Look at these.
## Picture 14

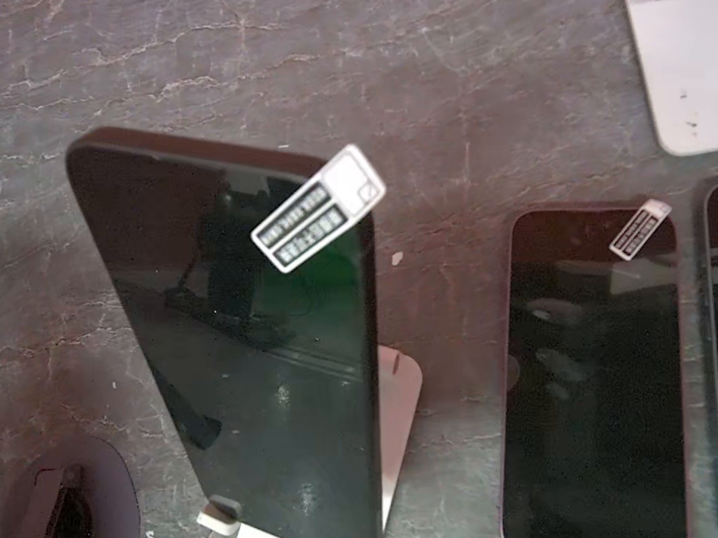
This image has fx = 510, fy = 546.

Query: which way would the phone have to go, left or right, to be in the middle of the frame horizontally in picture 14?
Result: left
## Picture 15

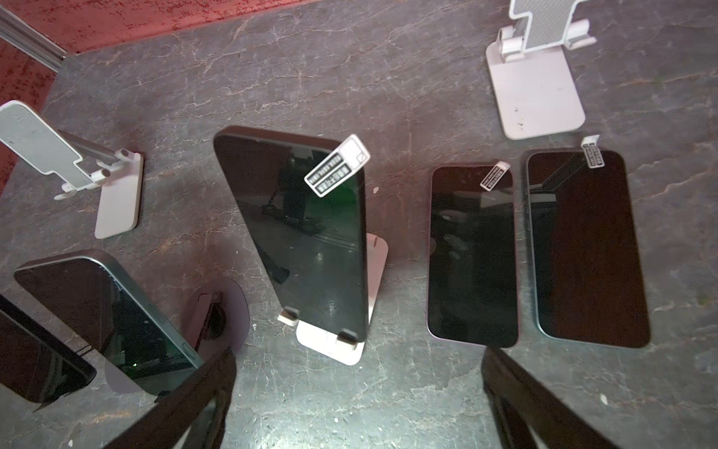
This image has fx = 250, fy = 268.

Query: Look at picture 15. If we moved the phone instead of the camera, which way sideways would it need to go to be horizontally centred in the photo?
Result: left
